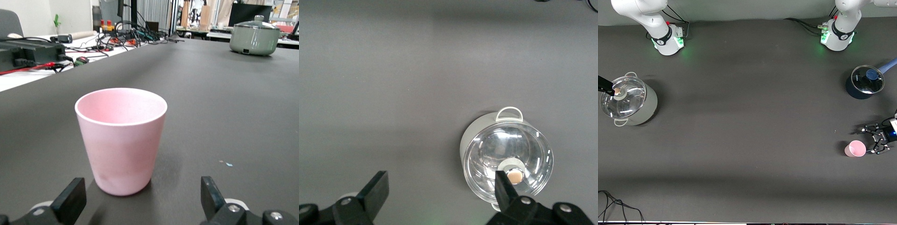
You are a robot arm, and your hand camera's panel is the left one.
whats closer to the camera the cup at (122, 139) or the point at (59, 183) cup at (122, 139)
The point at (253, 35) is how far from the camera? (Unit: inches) 38.8
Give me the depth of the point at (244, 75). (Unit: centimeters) 63.7
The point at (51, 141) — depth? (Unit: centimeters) 25.8
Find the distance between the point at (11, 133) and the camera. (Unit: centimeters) 27.0
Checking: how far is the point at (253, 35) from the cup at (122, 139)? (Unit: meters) 1.083
